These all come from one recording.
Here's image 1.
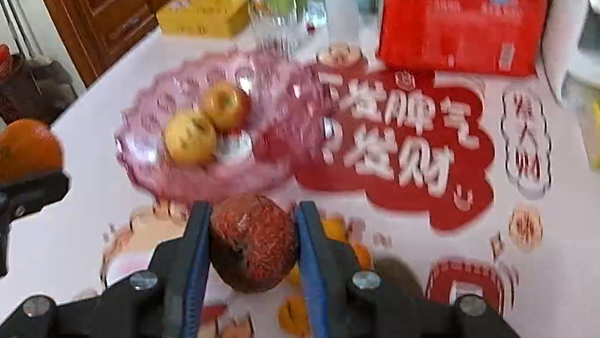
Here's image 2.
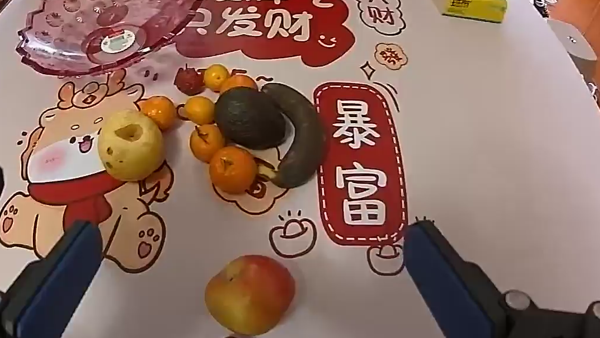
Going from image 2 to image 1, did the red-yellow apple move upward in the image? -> Yes.
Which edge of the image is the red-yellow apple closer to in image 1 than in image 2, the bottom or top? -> Top.
